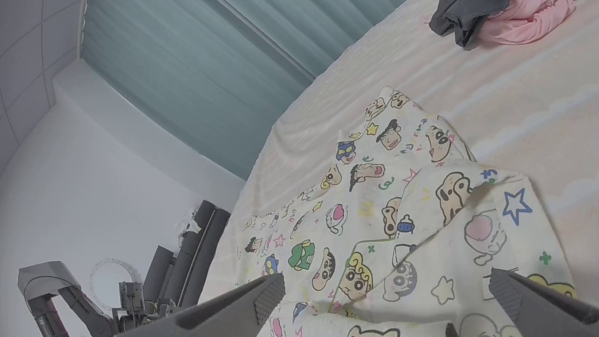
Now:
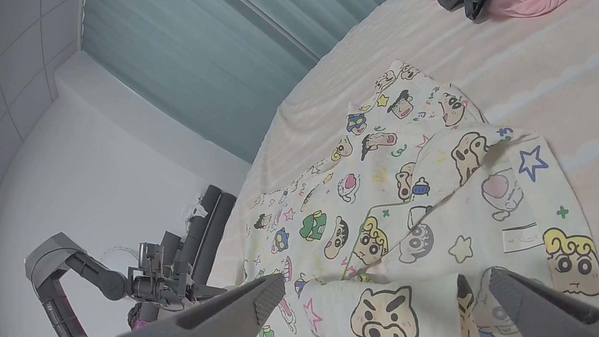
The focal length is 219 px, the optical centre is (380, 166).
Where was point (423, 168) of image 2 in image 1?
[409, 205]
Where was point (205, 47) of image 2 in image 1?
[202, 62]
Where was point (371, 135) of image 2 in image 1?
[359, 166]
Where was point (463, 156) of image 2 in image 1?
[447, 196]
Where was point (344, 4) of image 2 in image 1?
[339, 24]
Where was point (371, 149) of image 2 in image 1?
[359, 180]
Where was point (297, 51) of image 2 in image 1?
[293, 69]
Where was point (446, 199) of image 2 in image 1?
[430, 238]
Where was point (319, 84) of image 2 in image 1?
[313, 105]
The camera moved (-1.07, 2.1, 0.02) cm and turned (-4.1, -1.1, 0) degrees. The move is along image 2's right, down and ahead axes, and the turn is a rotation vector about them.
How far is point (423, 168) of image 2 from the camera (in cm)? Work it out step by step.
In image 1: (409, 205)
Lens distortion: small
With the camera's turn undone = (409, 205) rotated by (4.1, 1.1, 0) degrees = (413, 189)
Shift in y = 189 - 168 = 21 px
Pixels from centre = 189 - 166 = 23 px
Depth = (focal length * move down - pixels from centre * move ahead) / shift = (219 * 2.1 - 23 * 0.02) / 21 = (459.9 - 0.46) / 21 = 459.44 / 21 = 21.9 cm
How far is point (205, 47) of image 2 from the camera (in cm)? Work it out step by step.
In image 1: (202, 62)
Lens distortion: too large to triangulate
Estimated depth ≈ 132.1 cm
